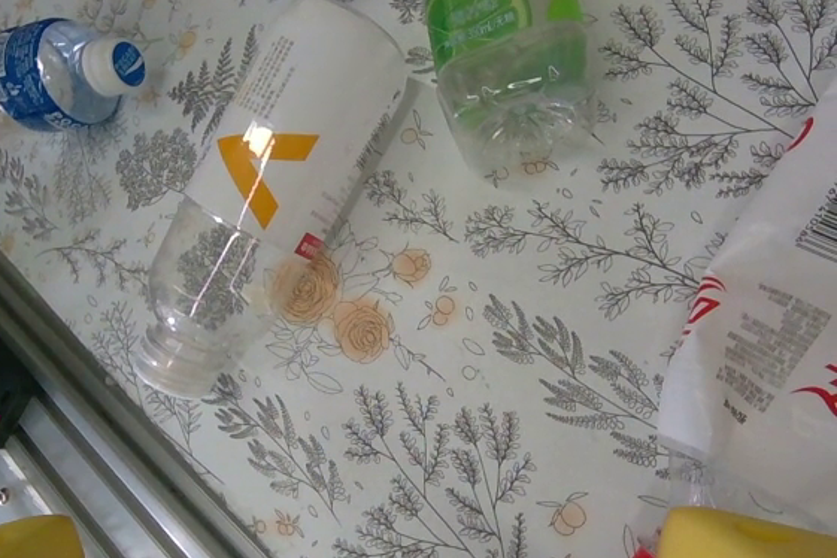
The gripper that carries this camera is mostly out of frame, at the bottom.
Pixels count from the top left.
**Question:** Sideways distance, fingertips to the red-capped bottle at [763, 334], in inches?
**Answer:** right: 5 in

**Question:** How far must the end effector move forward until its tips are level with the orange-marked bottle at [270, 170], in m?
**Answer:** 0.17 m

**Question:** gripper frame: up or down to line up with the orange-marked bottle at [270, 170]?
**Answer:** up

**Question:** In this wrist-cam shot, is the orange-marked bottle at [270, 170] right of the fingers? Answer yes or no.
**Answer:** no

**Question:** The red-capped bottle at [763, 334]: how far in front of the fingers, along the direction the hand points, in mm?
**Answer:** 96 mm

